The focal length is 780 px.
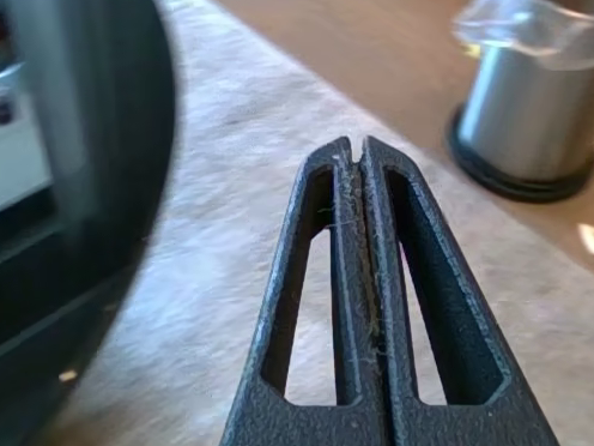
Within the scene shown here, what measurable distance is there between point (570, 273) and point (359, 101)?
0.436 metres

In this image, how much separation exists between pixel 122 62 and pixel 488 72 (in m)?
0.627

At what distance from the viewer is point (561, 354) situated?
0.968 meters

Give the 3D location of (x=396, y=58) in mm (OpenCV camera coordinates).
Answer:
(173, -285, 1361)

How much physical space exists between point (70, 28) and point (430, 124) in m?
0.751

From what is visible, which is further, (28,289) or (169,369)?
(169,369)

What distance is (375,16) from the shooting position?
144.3cm

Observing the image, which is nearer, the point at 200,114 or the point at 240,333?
the point at 240,333

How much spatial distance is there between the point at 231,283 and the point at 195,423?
197mm

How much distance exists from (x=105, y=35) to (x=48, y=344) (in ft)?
0.965

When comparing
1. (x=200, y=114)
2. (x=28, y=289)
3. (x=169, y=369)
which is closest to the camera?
(x=28, y=289)

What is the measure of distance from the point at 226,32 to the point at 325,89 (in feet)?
0.718

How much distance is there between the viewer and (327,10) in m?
1.445

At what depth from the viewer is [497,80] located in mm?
1044

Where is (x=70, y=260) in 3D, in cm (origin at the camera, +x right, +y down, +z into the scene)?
(-12.5, 2.1, 43.1)

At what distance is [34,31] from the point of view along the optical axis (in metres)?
0.597

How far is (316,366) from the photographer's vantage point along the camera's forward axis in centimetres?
91.7

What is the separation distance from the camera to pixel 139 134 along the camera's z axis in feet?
1.716

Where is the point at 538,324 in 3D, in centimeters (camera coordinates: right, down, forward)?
(30.4, 12.8, 99.6)

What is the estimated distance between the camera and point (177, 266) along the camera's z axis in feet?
3.341

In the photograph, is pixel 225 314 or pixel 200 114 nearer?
pixel 225 314

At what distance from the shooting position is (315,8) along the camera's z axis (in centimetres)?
144.9

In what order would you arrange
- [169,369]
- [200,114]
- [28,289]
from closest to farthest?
1. [28,289]
2. [169,369]
3. [200,114]
